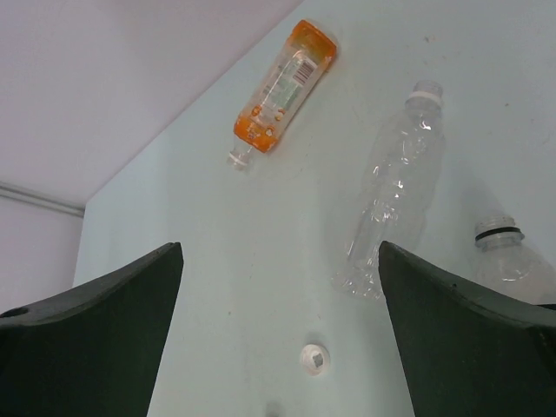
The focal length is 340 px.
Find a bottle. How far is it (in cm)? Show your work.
Pixel: (307, 52)
Edge pixels: (234, 166), (321, 31)
Span in pixels = sqrt((321 - 234)^2 + (166 - 31)^2) = 161 px
Actual span: about 20.9 cm
Depth = focal length * actual span / span in pixels = 340 * 20.9 / 161 = 44.1 cm
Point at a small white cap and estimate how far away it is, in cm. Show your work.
Pixel: (315, 358)
Edge pixels: (314, 345), (314, 375)
Span in pixels = 375 - 345 = 30 px
Actual span: about 3.0 cm
Depth = focal length * actual span / span in pixels = 340 * 3.0 / 30 = 34.0 cm
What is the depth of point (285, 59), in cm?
43.6
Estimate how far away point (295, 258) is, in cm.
40.7
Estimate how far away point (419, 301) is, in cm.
10.4
